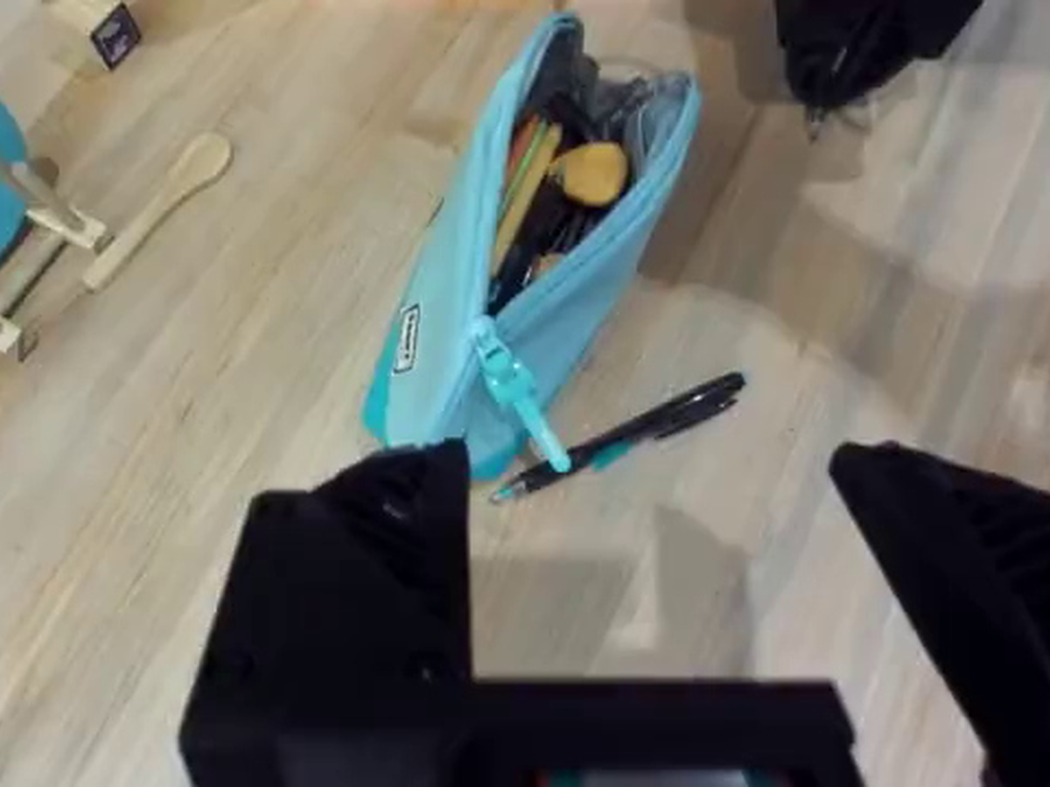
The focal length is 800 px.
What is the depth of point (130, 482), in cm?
39.9
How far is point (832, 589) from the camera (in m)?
0.391
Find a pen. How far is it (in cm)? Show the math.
Position in the image: (622, 438)
Opposite edges: (494, 502), (745, 382)
Apparent size = √((745 − 494)² + (502 − 382)²) = 278 px
Actual size ≈ 14.3 cm
Depth = focal length × actual size ÷ apparent size = 800 × 14.3 ÷ 278 = 41.2 cm
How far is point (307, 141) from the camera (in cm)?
45.6
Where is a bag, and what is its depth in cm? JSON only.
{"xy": [532, 241], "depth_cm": 40.4}
